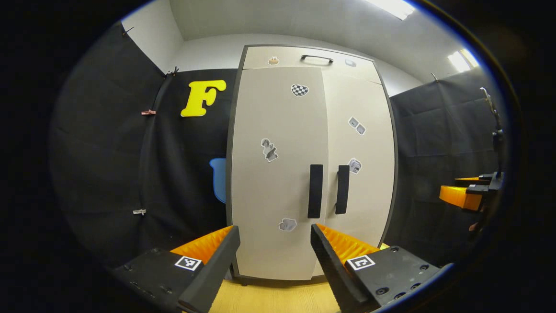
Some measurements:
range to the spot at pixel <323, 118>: 13.7 in
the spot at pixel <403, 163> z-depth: 36.1 in
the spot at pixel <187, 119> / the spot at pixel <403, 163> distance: 64.4 in
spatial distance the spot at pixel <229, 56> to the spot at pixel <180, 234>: 66.1 in
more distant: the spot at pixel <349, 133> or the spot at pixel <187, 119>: the spot at pixel <187, 119>
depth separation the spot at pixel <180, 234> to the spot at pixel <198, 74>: 9.8 in
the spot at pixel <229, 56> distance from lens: 42.7 in
